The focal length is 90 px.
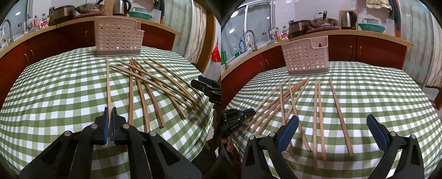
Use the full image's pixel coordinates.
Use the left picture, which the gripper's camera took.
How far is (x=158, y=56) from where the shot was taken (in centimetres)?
33.5

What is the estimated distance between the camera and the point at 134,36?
0.833ft

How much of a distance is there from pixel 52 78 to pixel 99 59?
0.530ft

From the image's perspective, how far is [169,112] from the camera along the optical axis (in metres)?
0.13

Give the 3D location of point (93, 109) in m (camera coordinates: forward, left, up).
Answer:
(0.137, 0.029, -0.033)

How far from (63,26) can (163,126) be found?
0.92m

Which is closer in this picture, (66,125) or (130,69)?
(66,125)

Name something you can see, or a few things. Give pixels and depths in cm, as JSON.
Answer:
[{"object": "beige perforated utensil holder", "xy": [119, 40], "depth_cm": 25.4}]

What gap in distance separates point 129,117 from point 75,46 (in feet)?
2.62

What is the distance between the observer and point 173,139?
91mm

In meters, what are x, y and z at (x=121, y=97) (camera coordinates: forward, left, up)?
(0.157, -0.019, -0.015)

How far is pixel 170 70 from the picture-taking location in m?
0.25

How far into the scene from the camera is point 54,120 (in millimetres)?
113

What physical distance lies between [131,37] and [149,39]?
44.9cm

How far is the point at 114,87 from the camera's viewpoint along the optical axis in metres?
0.17

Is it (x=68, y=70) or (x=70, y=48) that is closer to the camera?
(x=68, y=70)

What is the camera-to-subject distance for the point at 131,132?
0.225ft
